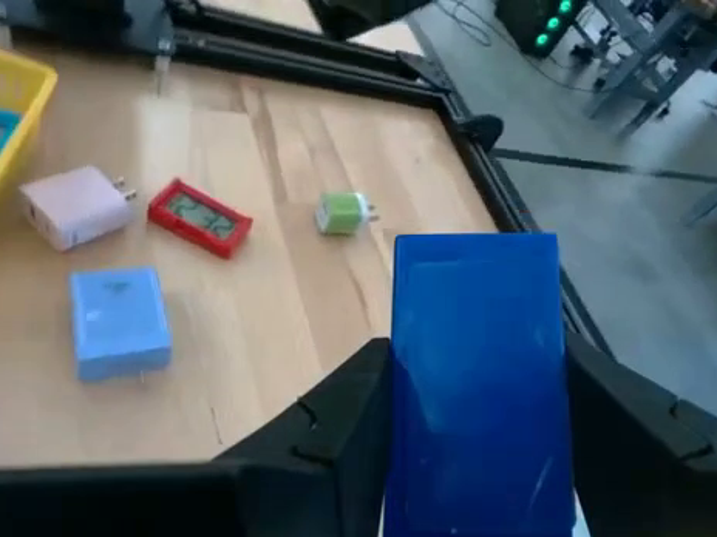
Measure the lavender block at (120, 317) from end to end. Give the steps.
Physical size: about 6.2 cm
Edges: (116, 268), (125, 374)
Apparent size = sqrt((125 - 116)^2 + (374 - 268)^2) = 106 px
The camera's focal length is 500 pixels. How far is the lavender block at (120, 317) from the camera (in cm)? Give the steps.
Distance = focal length * physical size / apparent size = 500 * 6.2 / 106 = 29.2 cm
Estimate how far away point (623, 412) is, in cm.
7.2
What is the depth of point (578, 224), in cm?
237.3
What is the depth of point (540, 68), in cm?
327.4
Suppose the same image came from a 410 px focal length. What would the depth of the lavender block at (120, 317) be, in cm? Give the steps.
Distance = focal length * physical size / apparent size = 410 * 6.2 / 106 = 24.0 cm
